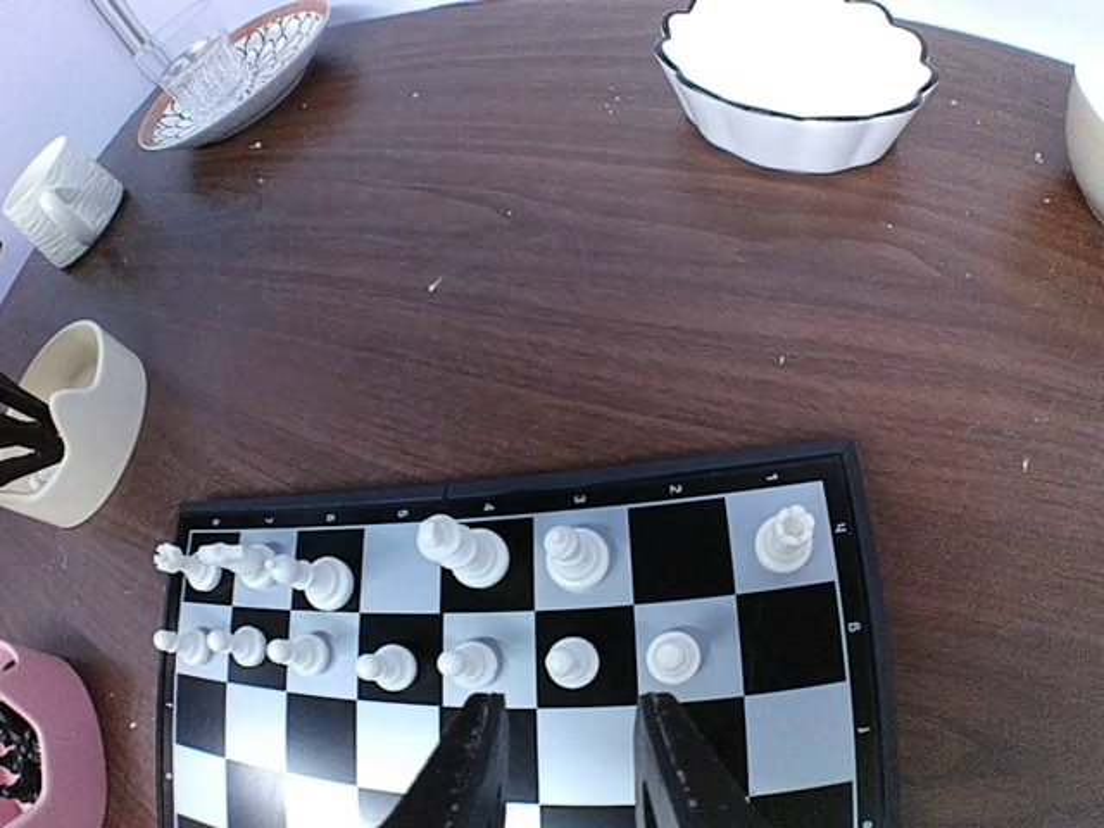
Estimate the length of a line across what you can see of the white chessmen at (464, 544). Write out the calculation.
Real span ≈ 1.4 cm
Edge pixels: (449, 568), (476, 528)
Span in pixels = √((476 − 449)² + (568 − 528)²) = 48 px
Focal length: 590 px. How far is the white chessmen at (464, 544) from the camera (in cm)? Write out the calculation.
Distance from the camera = focal length × real span / span in pixels = 590 × 1.4 / 48 = 17.2 cm
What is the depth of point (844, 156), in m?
0.228
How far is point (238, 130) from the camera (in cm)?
39.4
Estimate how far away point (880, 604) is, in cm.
15.4
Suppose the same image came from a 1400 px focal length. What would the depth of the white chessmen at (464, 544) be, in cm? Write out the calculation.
Distance from the camera = focal length × real span / span in pixels = 1400 × 1.4 / 48 = 40.8 cm
